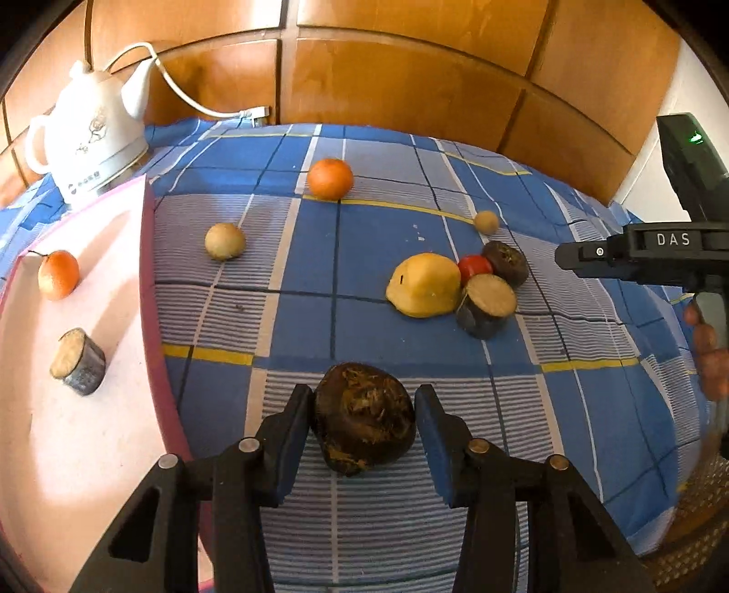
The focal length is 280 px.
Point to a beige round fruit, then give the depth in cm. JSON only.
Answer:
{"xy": [225, 241], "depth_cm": 15.9}

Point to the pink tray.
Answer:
(91, 433)

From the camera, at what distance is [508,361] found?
0.16m

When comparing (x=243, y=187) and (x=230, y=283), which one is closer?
(x=230, y=283)

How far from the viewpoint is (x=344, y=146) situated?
30.0 centimetres

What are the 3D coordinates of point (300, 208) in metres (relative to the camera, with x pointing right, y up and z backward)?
(-0.052, 0.091, -0.216)

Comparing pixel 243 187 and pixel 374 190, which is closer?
pixel 243 187

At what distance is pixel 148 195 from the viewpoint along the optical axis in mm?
170

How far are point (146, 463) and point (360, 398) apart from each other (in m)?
0.11

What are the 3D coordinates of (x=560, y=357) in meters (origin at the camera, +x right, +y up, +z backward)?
(0.148, -0.029, -0.171)

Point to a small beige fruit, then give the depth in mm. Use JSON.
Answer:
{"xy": [486, 222], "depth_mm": 231}

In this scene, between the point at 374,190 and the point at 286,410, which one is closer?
the point at 286,410

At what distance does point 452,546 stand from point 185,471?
119mm

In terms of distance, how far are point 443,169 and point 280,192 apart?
203 millimetres

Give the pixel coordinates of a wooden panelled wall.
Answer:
(410, 68)

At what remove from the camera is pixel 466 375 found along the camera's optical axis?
15.4 centimetres

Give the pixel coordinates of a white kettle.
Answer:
(91, 136)

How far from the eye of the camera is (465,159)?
1.117ft

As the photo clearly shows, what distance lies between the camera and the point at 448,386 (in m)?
0.15

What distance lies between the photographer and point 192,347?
134 mm

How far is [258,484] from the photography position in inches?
2.46
